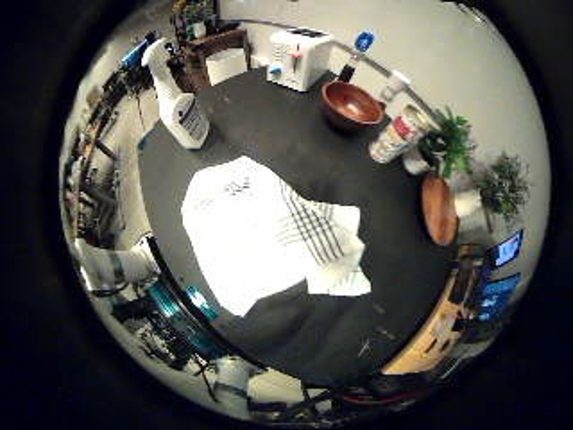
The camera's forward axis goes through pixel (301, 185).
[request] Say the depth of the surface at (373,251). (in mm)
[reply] approximately 279 mm
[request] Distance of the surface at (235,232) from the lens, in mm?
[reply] approximately 234 mm
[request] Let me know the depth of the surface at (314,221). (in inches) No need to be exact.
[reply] approximately 8 in
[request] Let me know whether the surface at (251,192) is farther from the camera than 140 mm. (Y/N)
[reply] Y
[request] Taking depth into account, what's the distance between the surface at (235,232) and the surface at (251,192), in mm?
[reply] approximately 84 mm
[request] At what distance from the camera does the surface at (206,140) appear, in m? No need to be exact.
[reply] approximately 0.31 m
